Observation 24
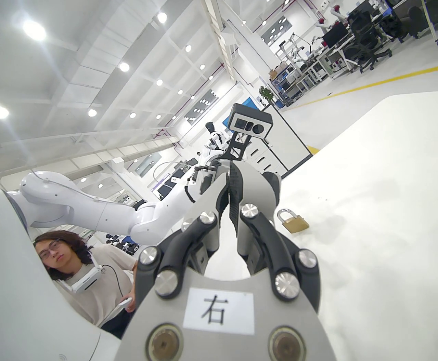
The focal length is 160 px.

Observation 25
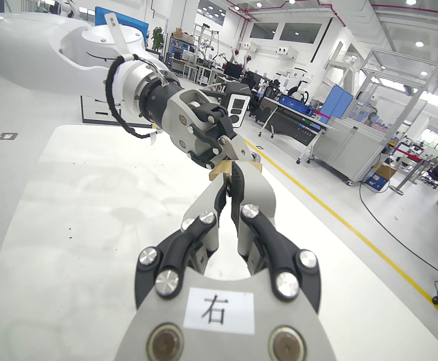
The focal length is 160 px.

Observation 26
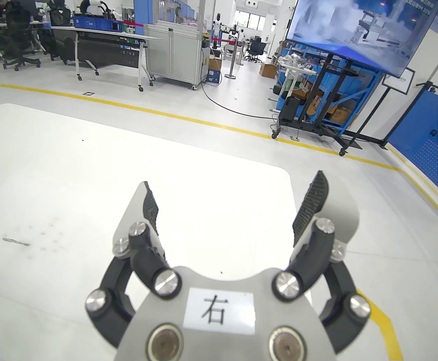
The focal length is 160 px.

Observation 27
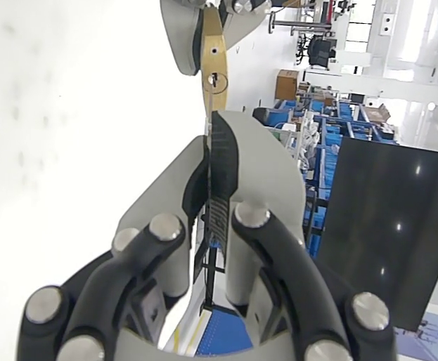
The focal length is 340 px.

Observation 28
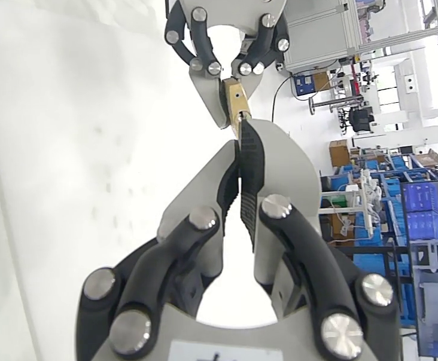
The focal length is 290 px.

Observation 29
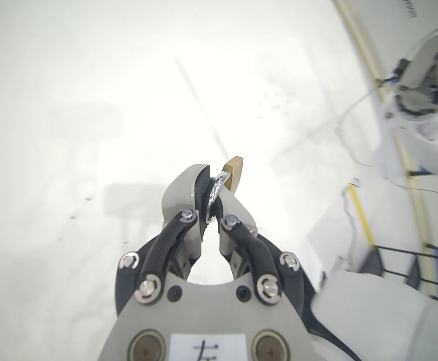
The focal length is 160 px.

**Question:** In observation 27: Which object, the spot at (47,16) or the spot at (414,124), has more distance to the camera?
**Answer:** The spot at (414,124)

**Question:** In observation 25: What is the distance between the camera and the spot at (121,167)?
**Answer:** 0.39 metres

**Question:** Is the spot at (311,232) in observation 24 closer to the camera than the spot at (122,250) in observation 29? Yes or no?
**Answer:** No

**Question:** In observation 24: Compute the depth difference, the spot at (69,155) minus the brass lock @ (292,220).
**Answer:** 3.68 metres

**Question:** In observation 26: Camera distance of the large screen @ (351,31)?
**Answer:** 1.30 metres

